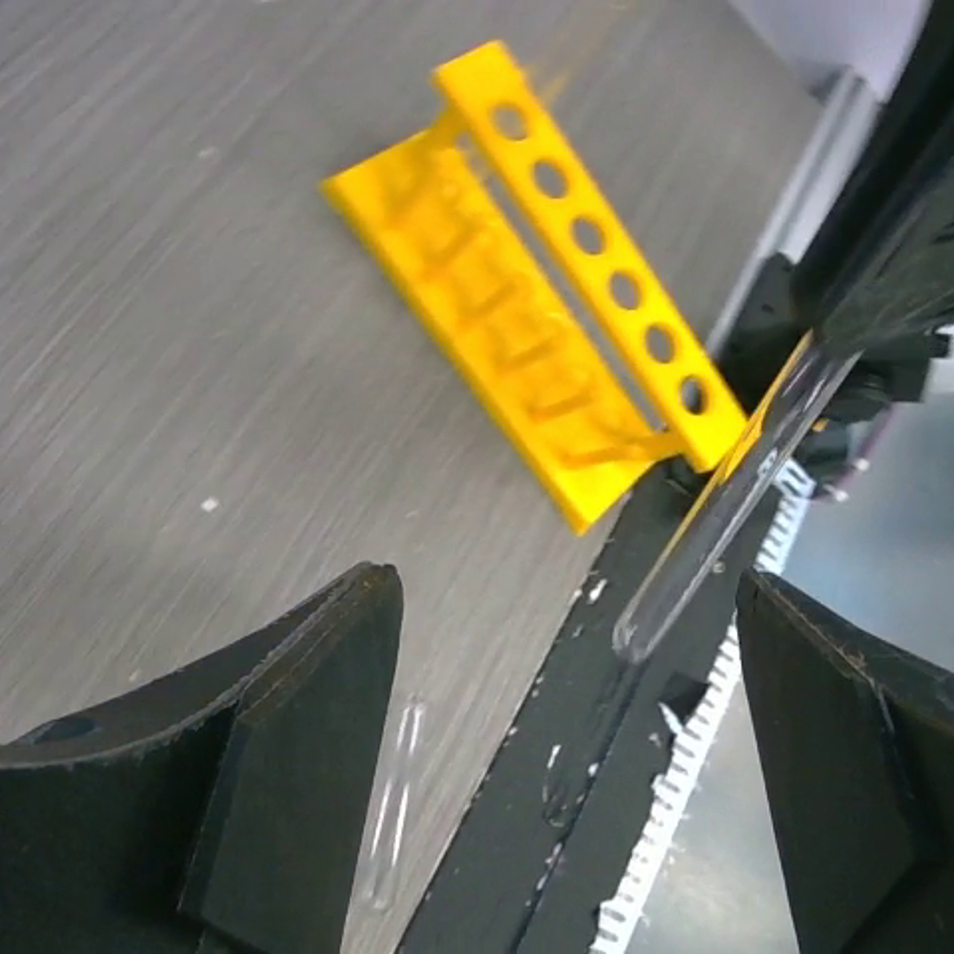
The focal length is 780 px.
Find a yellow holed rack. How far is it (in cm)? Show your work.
Position in the image: (416, 203)
Edges: (422, 131), (644, 470)
Apparent span = sqrt((644 - 422)**2 + (470 - 131)**2) = 405 px
Physical span ~ 22.3 cm
Depth = focal length * physical span / apparent span = 780 * 22.3 / 405 = 42.9 cm
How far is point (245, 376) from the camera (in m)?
0.38
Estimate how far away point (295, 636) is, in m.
0.10
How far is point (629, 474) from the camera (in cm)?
46.5
